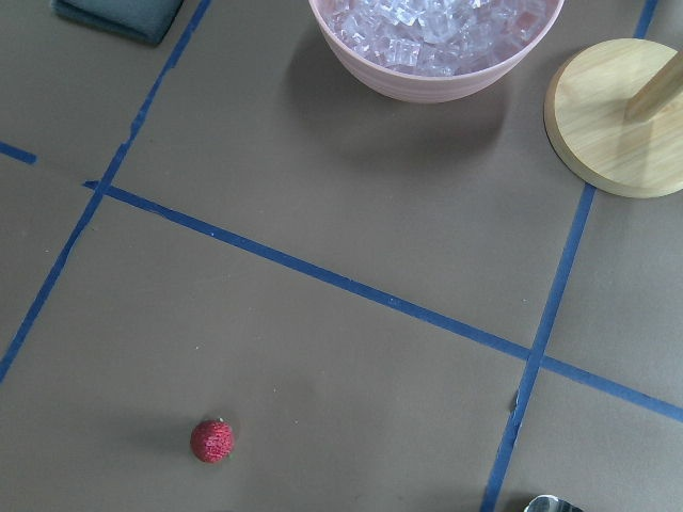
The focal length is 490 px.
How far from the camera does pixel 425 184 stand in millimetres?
430

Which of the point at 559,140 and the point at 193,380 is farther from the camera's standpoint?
the point at 559,140

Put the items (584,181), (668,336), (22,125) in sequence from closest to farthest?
(668,336) → (584,181) → (22,125)

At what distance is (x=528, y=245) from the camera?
41.3cm

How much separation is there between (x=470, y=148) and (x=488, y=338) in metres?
0.17

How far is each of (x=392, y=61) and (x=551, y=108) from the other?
0.493 feet

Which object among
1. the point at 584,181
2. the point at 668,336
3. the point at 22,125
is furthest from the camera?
the point at 22,125

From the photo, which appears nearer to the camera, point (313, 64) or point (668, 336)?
point (668, 336)

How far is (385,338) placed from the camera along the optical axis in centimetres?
40.0

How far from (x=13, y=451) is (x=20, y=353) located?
7.7 centimetres

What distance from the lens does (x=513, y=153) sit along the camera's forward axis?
43.3cm

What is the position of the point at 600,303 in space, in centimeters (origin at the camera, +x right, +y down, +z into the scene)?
(20.9, 4.0, 40.0)

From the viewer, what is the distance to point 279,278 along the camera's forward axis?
1.361ft

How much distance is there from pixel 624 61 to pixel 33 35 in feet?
1.82

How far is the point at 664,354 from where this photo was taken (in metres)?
0.39

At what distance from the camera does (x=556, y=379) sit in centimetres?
38.8

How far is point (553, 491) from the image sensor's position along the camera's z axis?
1.210ft

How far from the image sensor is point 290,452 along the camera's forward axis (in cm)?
38.2

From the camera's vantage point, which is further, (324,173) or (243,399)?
(324,173)

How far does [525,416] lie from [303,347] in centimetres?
18.1

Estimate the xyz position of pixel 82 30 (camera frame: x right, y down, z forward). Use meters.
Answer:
(-0.254, -0.219, 0.481)

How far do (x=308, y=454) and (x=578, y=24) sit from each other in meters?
0.45

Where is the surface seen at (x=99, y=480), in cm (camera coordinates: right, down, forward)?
(-18.9, 17.6, 38.2)
